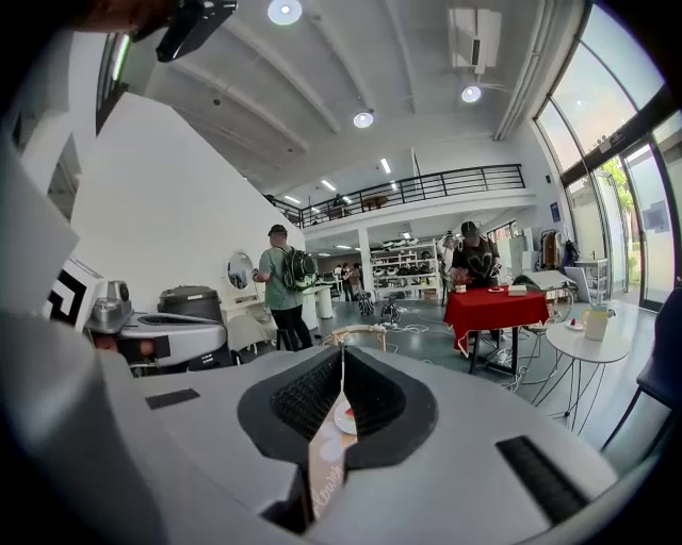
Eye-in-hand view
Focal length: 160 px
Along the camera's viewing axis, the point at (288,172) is 6.305 meters out.
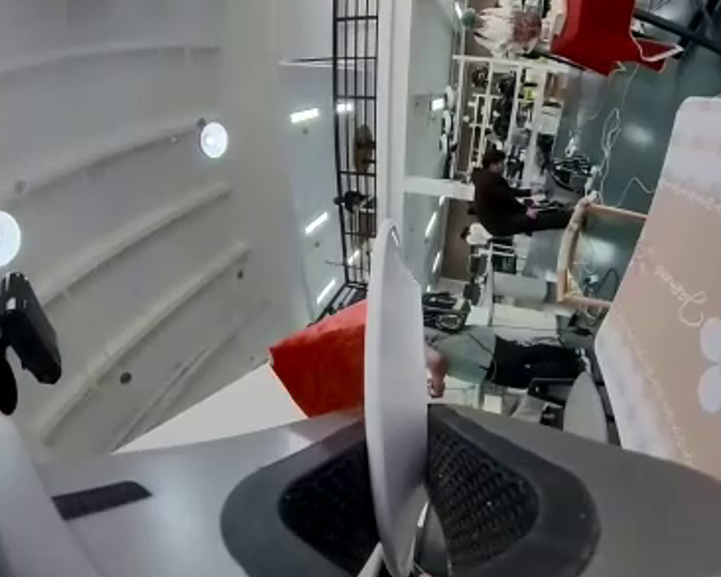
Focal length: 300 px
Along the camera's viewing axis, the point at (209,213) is 5.989 meters out.
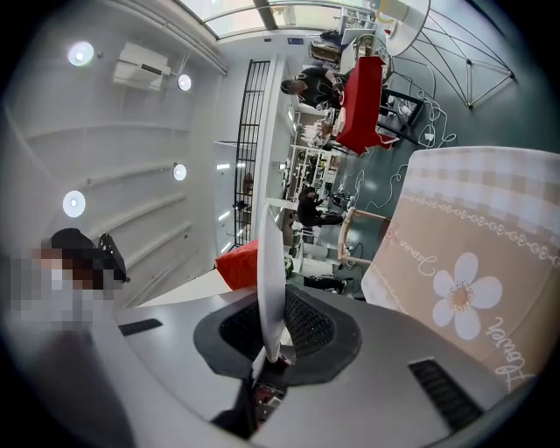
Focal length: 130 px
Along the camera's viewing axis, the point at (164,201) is 4.277 meters out.
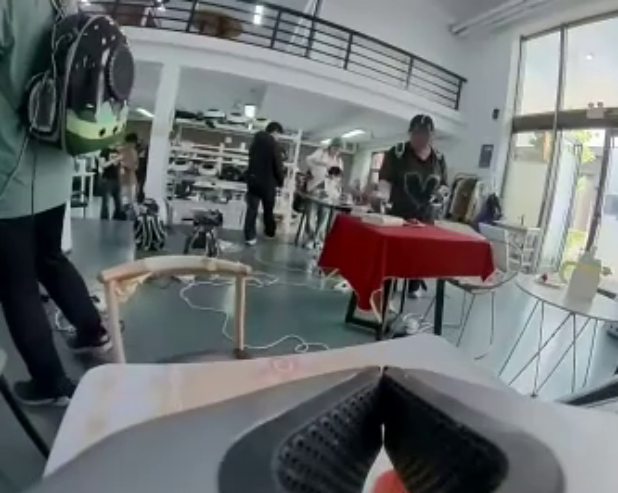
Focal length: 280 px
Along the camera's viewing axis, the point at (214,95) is 5.013 meters out.
